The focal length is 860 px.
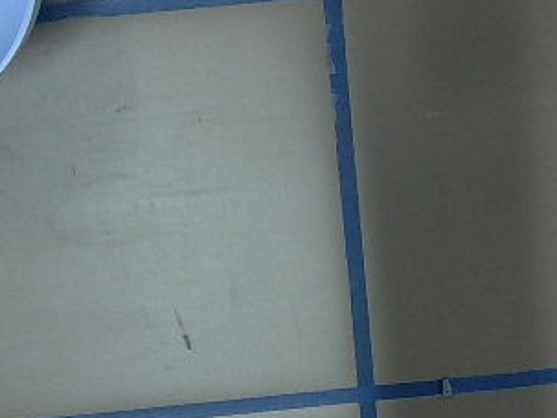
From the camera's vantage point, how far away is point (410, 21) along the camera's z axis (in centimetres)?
46.2

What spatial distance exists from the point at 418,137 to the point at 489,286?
10.3cm

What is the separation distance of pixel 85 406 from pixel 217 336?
9.5 cm

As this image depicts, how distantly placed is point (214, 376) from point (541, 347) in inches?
7.94

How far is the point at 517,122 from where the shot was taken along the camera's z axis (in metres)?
0.477

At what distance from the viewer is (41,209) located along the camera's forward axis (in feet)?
1.660

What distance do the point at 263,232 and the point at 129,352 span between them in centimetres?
11.3

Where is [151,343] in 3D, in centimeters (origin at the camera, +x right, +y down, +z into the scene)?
(-7.6, 8.1, 53.0)

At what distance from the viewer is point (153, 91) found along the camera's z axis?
48.1 centimetres

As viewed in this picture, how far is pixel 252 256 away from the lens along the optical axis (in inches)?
20.06

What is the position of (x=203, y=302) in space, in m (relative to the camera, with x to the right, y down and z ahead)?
(-0.045, 0.056, 0.521)

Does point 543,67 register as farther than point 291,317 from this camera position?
No

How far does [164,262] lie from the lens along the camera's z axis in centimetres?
51.3

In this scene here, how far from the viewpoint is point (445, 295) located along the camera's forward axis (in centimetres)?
51.3

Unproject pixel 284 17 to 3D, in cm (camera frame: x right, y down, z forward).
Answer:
(0.3, -10.4, 46.5)

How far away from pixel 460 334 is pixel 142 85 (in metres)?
0.239

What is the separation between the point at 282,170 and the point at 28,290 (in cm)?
16.7

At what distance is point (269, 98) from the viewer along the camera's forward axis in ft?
1.572

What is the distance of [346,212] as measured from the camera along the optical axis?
1.636 ft
